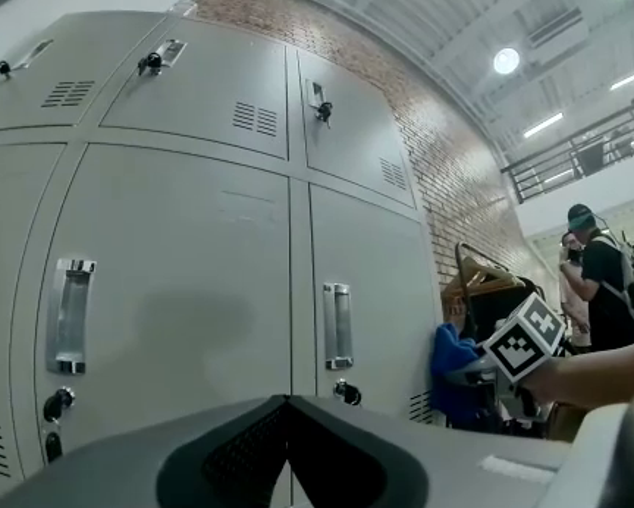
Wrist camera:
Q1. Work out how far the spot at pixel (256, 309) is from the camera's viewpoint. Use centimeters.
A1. Approx. 22.0 centimeters

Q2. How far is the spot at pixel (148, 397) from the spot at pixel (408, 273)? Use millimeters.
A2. Approx. 402 millimeters

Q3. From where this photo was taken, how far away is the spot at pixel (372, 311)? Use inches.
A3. Approx. 11.9 inches

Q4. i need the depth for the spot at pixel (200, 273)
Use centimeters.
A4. Approx. 20.2 centimeters

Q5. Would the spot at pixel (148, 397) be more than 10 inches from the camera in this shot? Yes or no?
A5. No

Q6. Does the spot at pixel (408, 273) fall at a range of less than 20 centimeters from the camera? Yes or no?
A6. No

